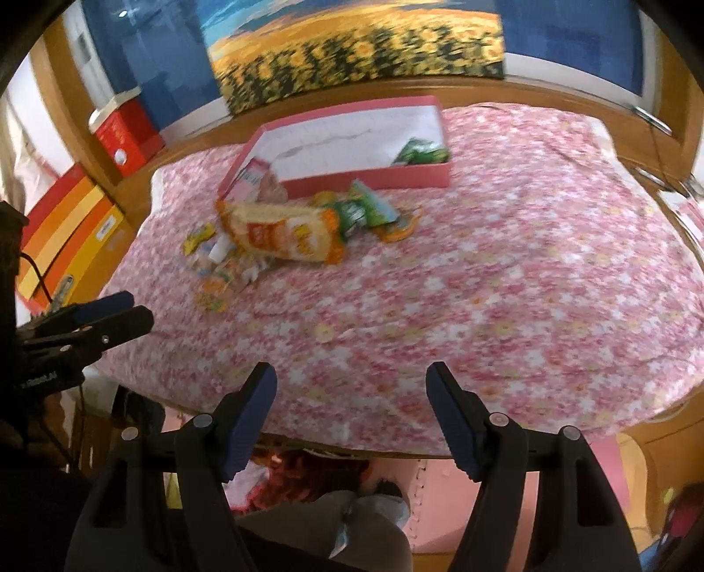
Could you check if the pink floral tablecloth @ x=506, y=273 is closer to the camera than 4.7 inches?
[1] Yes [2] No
2
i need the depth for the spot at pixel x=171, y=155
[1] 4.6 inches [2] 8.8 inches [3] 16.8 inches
3
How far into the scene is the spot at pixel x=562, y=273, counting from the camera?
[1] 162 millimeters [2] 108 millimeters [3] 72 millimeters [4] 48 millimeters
1
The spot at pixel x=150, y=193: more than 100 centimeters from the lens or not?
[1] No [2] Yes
1
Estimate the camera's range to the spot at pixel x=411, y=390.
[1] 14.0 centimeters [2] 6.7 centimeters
1
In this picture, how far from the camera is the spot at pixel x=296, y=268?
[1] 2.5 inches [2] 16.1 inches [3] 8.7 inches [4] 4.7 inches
3
